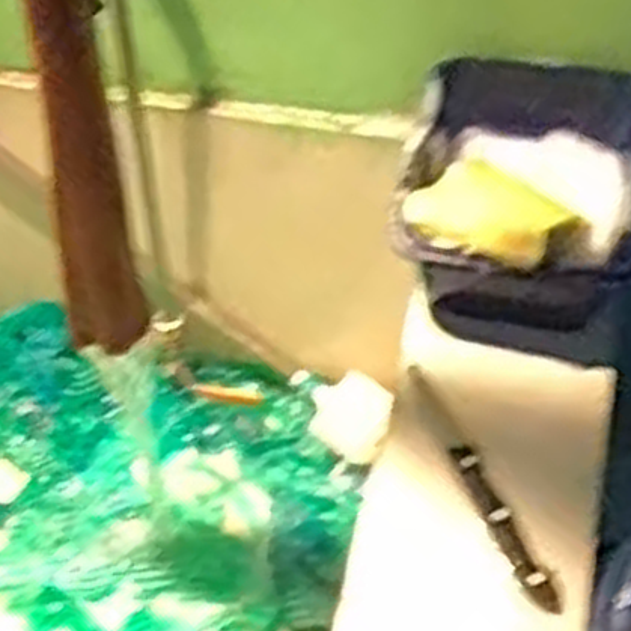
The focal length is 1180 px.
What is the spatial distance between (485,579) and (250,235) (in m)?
0.47

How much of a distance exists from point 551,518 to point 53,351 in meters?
0.63

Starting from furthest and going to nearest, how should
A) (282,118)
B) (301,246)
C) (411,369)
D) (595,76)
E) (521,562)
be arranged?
1. (301,246)
2. (282,118)
3. (595,76)
4. (411,369)
5. (521,562)

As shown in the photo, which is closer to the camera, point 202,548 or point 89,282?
point 89,282

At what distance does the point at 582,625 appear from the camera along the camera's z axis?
2.330 feet

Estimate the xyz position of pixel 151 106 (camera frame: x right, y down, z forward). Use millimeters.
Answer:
(-135, -171, 956)

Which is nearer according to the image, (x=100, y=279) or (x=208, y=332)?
(x=100, y=279)

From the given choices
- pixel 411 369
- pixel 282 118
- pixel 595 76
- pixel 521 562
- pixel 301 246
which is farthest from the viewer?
pixel 301 246

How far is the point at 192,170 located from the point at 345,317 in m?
0.24

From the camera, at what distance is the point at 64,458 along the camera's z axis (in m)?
1.16

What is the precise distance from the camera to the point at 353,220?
109.6 centimetres

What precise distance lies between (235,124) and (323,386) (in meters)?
0.31

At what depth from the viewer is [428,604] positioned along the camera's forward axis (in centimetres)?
70.6

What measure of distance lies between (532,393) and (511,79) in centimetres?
24.5

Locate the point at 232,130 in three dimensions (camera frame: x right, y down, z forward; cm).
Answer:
(-7.1, -15.7, 99.8)

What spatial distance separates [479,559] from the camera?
2.382 ft

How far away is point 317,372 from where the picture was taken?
3.955 feet

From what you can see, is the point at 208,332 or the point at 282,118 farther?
the point at 208,332

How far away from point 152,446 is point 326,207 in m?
0.30

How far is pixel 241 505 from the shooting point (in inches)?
45.17

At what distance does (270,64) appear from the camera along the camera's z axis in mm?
954

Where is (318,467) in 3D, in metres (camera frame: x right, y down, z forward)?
(0.001, 0.149, 1.160)

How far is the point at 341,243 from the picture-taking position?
3.663ft
